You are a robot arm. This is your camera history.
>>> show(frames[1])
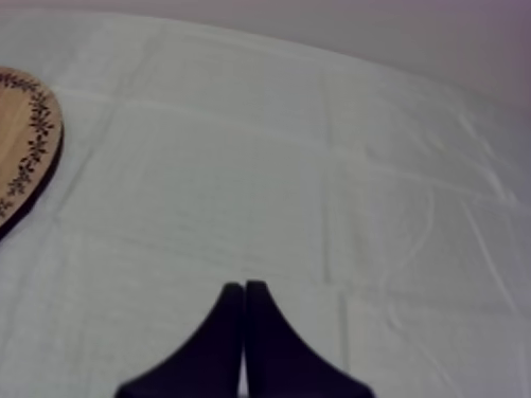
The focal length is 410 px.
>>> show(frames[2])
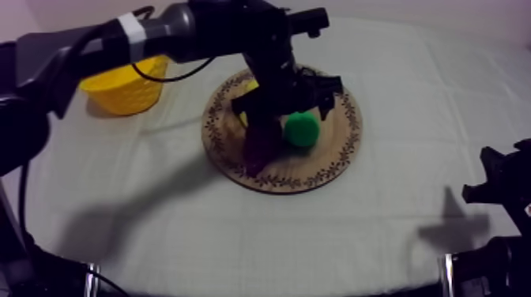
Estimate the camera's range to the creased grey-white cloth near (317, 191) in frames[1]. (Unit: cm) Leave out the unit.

39.2

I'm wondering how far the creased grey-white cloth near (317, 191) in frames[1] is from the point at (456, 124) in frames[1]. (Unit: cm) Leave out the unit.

30.6

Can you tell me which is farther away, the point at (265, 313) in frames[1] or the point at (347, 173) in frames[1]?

point at (347, 173) in frames[1]

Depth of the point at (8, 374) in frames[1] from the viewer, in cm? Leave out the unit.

20.6

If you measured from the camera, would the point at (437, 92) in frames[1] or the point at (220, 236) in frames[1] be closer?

point at (220, 236) in frames[1]

